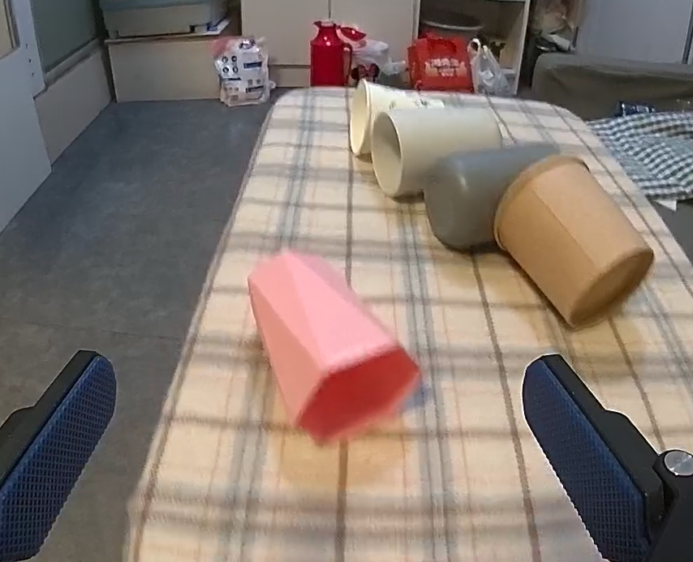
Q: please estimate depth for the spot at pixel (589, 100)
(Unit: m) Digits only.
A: 1.031
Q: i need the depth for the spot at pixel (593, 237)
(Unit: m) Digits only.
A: 0.274
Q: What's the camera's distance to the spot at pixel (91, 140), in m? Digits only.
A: 1.567
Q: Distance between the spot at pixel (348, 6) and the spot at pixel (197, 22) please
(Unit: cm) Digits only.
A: 58.9
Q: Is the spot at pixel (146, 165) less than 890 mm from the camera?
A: no
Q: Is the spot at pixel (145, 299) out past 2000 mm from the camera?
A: no
